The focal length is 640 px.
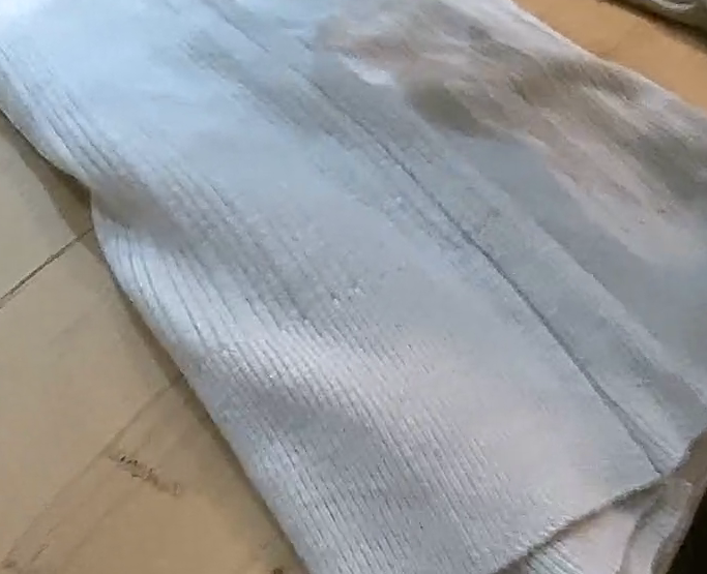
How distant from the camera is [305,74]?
211 mm

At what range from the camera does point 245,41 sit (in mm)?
224

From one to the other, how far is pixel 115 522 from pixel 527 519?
94 millimetres

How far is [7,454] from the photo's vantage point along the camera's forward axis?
5.52 inches

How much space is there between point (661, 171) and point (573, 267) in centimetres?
7.9

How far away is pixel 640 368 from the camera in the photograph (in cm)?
14.8

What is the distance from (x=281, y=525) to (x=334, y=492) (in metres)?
0.016

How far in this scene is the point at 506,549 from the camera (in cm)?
12.3

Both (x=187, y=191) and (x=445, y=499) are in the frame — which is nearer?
(x=445, y=499)

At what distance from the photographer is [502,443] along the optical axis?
137 millimetres

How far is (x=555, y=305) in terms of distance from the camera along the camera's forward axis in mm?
160

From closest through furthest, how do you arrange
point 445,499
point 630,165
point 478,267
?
point 445,499 → point 478,267 → point 630,165

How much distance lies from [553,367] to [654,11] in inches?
11.31

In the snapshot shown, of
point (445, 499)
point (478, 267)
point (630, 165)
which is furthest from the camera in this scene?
point (630, 165)

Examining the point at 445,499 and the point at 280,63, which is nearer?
the point at 445,499

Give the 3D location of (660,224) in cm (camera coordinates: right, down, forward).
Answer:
(10.2, -2.6, 19.9)

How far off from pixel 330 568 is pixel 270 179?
0.105 meters

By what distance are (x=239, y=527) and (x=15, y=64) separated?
19.6 centimetres

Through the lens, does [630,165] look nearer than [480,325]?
No

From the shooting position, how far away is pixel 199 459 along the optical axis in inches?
5.70

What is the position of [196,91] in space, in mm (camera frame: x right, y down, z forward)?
(-52, -67, 204)

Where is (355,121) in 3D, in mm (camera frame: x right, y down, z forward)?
(0, -53, 198)

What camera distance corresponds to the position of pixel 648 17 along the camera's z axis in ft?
1.062
